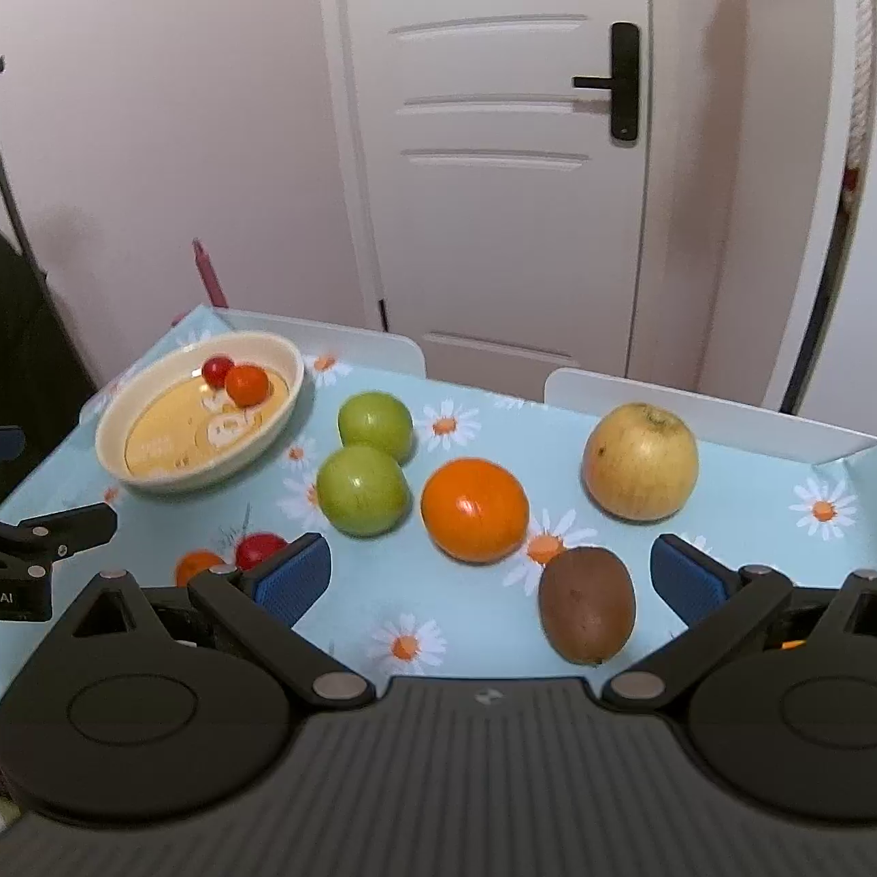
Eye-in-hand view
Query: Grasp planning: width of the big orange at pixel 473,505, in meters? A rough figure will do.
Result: Somewhere near 0.06 m.
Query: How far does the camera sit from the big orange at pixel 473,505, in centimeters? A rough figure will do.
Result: I'd say 27 cm.
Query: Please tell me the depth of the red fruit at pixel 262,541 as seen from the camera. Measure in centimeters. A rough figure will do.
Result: About 28 cm.
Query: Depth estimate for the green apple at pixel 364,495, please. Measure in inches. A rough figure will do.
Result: Roughly 11 in from the viewpoint.
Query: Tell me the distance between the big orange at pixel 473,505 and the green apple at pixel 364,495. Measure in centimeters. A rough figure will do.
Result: About 6 cm, straight-line.
